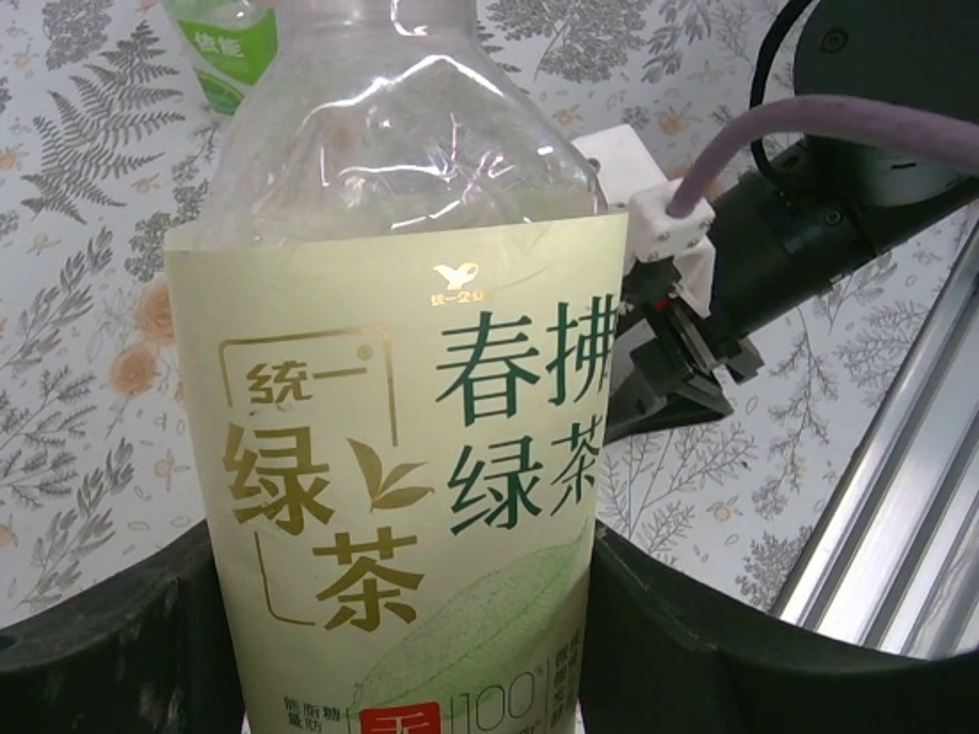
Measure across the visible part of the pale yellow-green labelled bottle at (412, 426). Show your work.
Actual span ≈ 5.7 cm
Edges: (191, 426), (603, 426)
Span in pixels = 603 − 191 = 412 px
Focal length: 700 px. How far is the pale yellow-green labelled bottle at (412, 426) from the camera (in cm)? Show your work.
Distance from the camera = focal length × actual span / span in pixels = 700 × 5.7 / 412 = 9.7 cm
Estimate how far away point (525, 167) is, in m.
0.089
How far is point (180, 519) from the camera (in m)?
0.393
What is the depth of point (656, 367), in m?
0.271
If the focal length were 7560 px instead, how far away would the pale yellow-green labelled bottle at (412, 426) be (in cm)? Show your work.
Distance from the camera = focal length × actual span / span in pixels = 7560 × 5.7 / 412 = 104.6 cm
